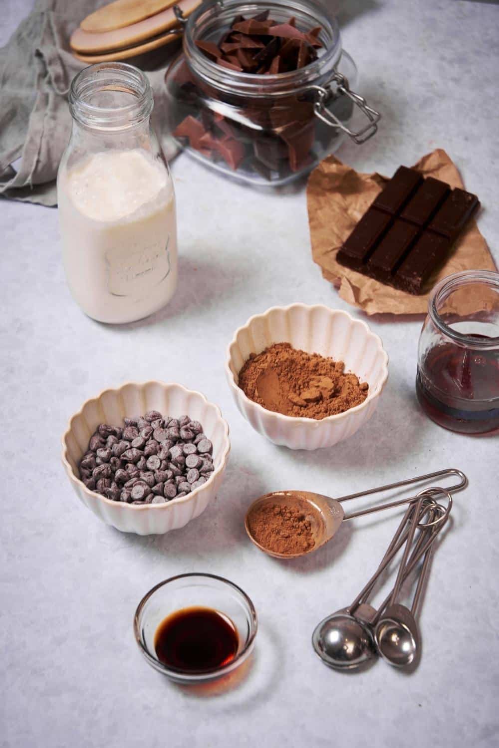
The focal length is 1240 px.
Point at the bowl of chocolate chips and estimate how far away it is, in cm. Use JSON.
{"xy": [146, 456], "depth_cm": 61.5}
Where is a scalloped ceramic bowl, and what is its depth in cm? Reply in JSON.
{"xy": [132, 407], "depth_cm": 63.6}
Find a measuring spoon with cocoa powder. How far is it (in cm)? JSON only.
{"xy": [327, 511], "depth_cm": 61.2}
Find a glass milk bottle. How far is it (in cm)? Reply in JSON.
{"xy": [116, 199], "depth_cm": 64.8}
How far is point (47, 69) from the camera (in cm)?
81.8
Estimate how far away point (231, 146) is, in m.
0.767
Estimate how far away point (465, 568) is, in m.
0.607
